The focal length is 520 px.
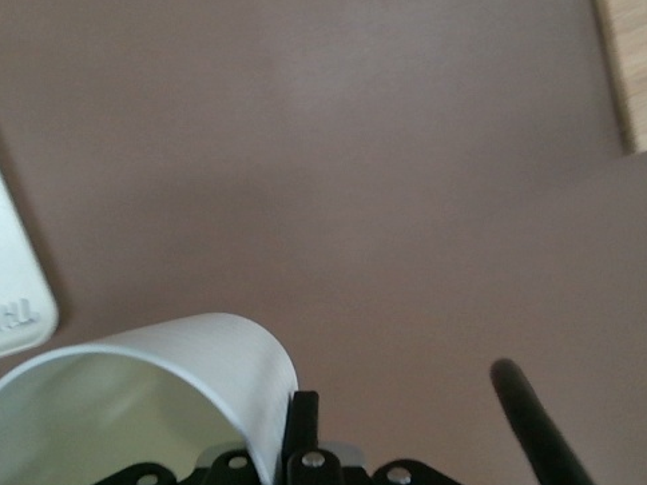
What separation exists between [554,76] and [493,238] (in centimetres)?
16.2

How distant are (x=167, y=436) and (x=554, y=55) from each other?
46.1 cm

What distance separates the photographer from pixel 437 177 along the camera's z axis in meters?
0.488

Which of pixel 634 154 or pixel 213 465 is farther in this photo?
pixel 634 154

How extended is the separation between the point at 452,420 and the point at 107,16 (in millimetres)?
507

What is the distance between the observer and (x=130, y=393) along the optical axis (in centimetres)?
19.4

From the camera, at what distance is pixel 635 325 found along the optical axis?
0.545 m

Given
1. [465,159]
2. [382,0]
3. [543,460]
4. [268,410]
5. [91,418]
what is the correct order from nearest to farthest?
[543,460], [268,410], [91,418], [382,0], [465,159]

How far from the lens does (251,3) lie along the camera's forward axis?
0.438 metres

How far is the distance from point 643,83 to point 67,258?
1.818 ft

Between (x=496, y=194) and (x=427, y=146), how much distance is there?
0.084 meters

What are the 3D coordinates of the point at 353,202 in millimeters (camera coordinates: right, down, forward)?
(28, -38, 485)

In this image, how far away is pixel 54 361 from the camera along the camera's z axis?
14.6 centimetres

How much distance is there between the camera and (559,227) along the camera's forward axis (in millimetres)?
512

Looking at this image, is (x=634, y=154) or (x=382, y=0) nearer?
(x=382, y=0)

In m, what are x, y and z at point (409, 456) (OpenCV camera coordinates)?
(0.091, 0.226, 0.552)

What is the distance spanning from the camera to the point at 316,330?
0.509 meters

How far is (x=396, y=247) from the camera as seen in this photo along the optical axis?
1.638 ft

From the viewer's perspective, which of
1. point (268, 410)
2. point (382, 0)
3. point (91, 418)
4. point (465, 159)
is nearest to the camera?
point (268, 410)

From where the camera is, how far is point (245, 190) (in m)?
0.473

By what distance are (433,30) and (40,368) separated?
1.395ft

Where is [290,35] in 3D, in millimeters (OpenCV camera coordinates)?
(-29, -181, 447)

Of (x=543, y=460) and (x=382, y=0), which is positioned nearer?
(x=543, y=460)
